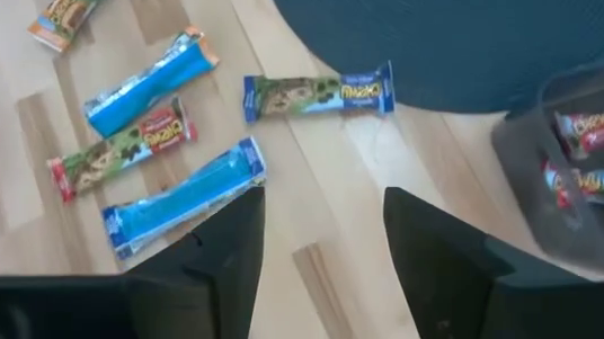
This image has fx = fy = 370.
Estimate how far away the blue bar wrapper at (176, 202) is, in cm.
29.6
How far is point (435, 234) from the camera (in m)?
0.075
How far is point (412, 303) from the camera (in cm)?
8.8
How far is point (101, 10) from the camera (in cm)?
35.8
